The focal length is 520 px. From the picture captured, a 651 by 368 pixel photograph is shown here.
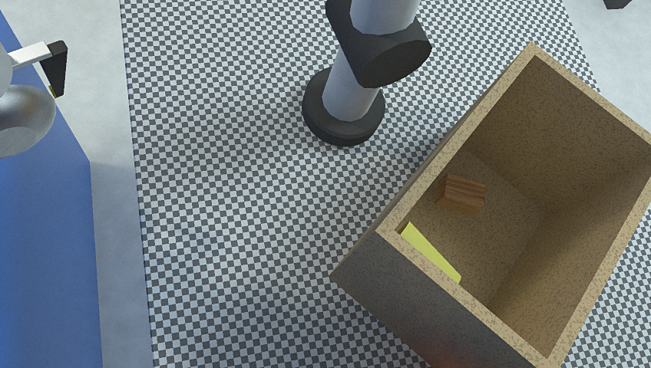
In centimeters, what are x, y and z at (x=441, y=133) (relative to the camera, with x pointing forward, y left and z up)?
(77.8, -17.5, 7.6)

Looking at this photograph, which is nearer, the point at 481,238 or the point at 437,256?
the point at 437,256

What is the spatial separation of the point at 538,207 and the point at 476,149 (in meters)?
0.12

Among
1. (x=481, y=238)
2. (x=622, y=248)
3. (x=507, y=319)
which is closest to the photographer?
(x=622, y=248)

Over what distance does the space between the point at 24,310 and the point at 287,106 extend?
536 mm

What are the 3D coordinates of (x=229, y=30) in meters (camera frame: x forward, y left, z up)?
(0.772, 0.143, 0.230)

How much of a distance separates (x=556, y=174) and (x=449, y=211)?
0.15 metres

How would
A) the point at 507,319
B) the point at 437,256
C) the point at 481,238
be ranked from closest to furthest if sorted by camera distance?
the point at 507,319
the point at 437,256
the point at 481,238

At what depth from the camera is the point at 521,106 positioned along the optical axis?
2.112ft

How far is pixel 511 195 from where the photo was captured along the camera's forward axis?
2.490ft

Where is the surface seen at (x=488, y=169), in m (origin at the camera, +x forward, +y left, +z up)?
(0.767, -0.242, 0.021)

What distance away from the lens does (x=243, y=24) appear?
2.560 ft

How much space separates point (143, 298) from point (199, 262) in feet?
2.86

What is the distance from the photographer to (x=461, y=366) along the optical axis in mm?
575

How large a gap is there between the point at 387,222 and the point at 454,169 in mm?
319

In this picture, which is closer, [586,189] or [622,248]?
[622,248]

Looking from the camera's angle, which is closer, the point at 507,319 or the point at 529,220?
the point at 507,319

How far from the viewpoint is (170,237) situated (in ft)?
2.12

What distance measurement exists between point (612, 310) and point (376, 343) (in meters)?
0.35

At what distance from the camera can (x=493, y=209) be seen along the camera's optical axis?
29.33 inches

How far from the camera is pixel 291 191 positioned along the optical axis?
700 millimetres

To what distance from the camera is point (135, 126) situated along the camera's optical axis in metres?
0.69

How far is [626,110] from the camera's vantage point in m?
1.98
